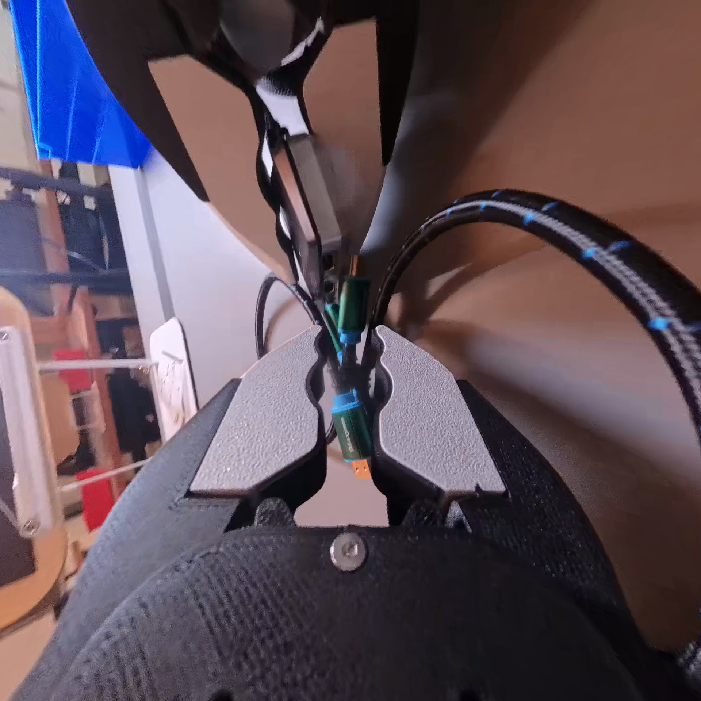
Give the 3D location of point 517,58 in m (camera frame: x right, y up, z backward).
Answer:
(0.063, 0.110, -0.111)

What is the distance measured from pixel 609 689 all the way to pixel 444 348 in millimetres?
119

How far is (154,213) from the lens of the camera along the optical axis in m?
0.410

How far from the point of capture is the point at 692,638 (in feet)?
0.325

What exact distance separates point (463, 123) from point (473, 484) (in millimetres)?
143

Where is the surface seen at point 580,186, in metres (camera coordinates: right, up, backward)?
(0.082, 0.058, -0.104)

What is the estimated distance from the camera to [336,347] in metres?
0.141

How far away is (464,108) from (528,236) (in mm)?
63

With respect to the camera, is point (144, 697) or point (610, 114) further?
point (610, 114)

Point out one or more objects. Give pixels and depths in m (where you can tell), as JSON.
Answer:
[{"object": "brown table", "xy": [569, 114], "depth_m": 0.104}, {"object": "green plug", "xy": [352, 307], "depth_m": 0.130}, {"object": "blue bin", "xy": [75, 95], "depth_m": 0.289}, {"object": "braided black-and-blue cable", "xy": [569, 235]}]

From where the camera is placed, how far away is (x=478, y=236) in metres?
0.129

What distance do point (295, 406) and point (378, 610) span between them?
5.0cm

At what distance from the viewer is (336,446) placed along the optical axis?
8.35 inches

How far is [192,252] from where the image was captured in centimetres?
33.8

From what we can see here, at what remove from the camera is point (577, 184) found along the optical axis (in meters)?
0.105

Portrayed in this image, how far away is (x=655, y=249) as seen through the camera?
9.3cm

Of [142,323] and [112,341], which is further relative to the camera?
[112,341]

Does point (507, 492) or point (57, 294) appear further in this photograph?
point (57, 294)
